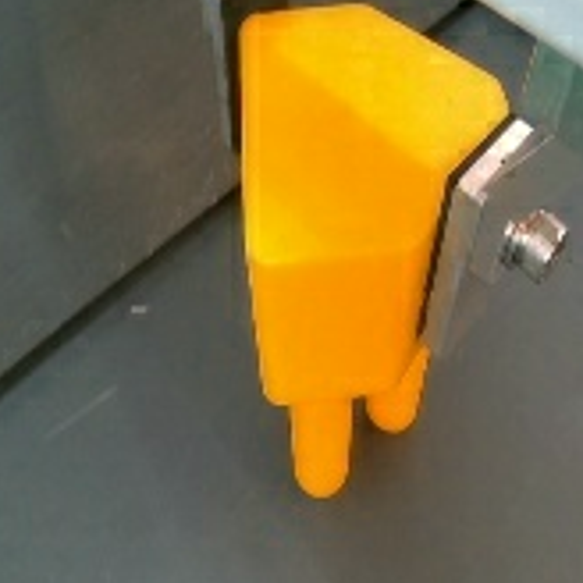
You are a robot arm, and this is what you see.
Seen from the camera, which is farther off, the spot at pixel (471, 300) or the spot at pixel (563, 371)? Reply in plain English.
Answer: The spot at pixel (563, 371) is further away.
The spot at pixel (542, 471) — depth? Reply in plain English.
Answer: Depth: 18.5 cm.
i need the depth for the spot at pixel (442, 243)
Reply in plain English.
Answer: 11.4 cm or so.
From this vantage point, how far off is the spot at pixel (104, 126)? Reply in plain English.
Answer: Approximately 23.0 cm.
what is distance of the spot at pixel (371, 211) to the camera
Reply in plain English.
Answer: The spot at pixel (371, 211) sits about 11.2 cm away.
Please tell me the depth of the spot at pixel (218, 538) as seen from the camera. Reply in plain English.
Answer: About 18.2 cm from the camera.
